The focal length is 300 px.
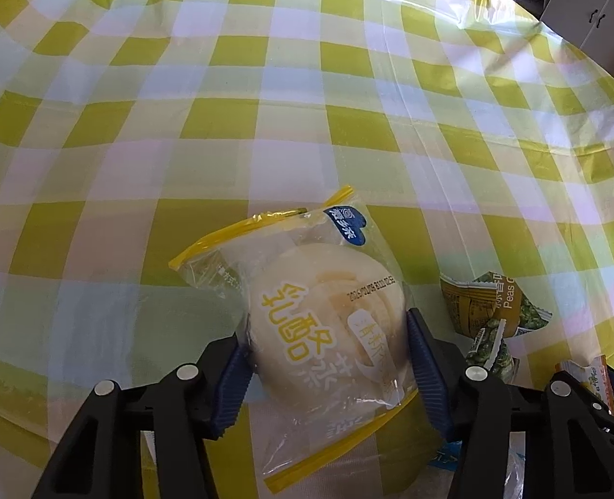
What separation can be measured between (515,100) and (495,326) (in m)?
0.340

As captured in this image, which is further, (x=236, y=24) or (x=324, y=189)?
(x=236, y=24)

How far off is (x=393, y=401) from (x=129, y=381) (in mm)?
118

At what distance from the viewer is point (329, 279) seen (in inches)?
4.18

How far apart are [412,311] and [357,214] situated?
50mm

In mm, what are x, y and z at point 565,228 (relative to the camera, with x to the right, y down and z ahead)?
(261, -20, 218)

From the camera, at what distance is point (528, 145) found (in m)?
0.262

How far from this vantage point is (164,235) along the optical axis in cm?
15.5

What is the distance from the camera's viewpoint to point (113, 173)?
170 mm

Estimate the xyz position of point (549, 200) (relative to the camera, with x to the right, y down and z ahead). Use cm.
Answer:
(25.1, -5.0, 23.2)

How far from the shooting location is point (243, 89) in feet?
0.757

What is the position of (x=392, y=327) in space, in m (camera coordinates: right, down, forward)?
(0.031, 0.029, 0.104)

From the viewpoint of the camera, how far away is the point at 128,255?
145 mm

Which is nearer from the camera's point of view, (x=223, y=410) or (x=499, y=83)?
(x=223, y=410)

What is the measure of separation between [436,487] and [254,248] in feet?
0.458

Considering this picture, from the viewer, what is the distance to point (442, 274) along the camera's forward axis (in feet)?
0.554

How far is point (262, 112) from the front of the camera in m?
0.219

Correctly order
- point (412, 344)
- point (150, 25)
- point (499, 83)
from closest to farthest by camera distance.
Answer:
1. point (412, 344)
2. point (150, 25)
3. point (499, 83)

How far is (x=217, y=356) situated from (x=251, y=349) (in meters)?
0.016

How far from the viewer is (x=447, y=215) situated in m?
0.195

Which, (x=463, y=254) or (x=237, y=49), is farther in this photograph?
(x=237, y=49)

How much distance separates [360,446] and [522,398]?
0.083 metres

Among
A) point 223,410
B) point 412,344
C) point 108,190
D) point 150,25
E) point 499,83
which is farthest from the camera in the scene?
point 499,83
